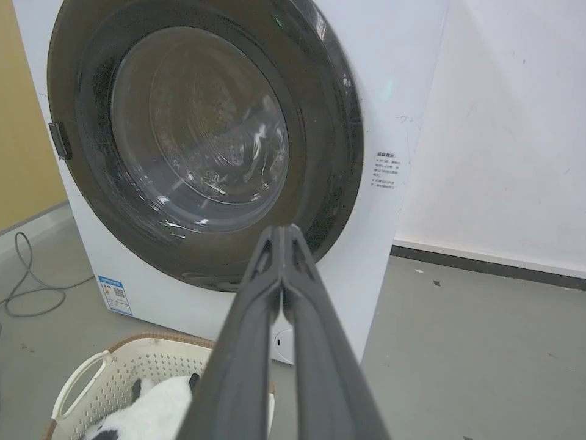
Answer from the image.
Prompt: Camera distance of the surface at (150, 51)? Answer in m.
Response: 0.412

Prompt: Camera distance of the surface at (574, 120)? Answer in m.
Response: 0.738

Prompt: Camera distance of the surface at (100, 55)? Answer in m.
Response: 0.399

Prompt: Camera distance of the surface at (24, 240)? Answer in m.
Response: 1.006

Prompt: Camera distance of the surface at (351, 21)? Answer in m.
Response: 0.323

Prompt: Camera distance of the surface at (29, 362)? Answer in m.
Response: 0.624

